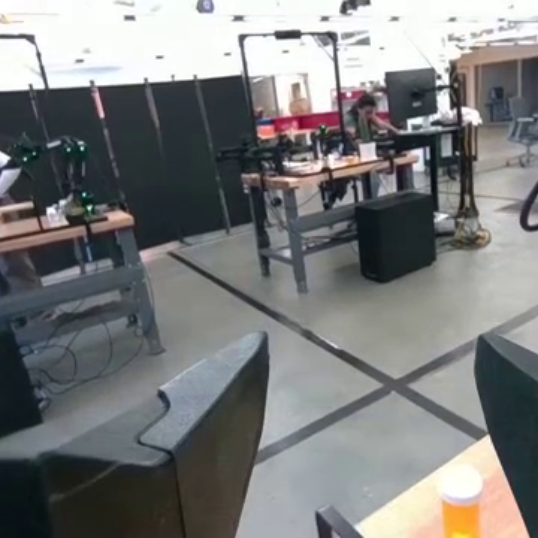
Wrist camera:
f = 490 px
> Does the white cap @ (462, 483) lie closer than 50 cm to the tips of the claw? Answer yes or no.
Yes.
